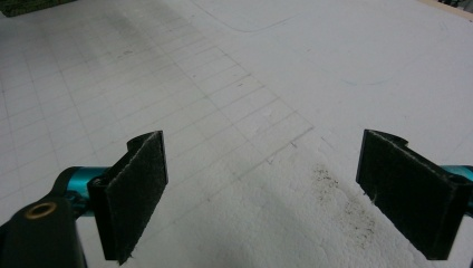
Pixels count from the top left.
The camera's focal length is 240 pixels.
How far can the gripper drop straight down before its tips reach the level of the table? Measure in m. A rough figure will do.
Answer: roughly 0.05 m
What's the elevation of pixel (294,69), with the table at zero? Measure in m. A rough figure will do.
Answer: roughly 0.00 m
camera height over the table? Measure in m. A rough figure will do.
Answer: roughly 0.14 m
